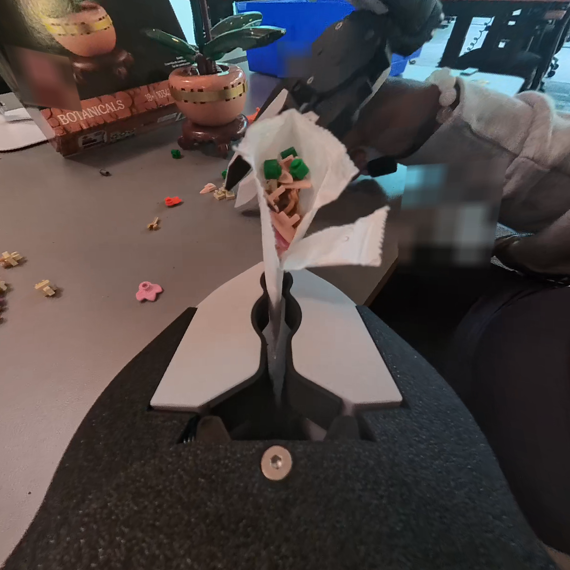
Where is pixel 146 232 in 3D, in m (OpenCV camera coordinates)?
(-0.115, -0.043, 0.210)

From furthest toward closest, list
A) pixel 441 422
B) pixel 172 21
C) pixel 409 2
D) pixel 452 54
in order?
pixel 452 54 > pixel 172 21 > pixel 409 2 > pixel 441 422

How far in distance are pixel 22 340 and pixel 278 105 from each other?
239 millimetres

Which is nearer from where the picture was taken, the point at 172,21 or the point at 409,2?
the point at 409,2

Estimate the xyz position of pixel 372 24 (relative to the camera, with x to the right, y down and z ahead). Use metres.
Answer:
(0.054, -0.163, 0.163)

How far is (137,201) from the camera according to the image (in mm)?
240

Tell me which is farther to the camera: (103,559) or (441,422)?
(441,422)

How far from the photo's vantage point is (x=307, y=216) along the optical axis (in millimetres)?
114

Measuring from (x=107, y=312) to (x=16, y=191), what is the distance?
212 mm

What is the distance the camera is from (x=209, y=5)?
192.9 centimetres

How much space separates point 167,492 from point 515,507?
62 mm

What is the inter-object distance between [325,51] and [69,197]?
257mm

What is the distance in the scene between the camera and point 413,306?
0.32 m

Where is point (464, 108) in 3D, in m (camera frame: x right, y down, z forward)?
(0.136, -0.135, 0.201)

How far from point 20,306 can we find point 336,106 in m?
0.24

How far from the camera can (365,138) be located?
215mm

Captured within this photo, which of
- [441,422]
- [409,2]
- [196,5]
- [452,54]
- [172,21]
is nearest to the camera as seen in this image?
[441,422]

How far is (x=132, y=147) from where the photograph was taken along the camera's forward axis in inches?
12.51

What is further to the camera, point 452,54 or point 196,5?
point 452,54

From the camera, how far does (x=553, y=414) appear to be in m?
0.17

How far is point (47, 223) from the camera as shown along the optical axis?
0.711ft

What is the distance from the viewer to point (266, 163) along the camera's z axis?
0.12 meters
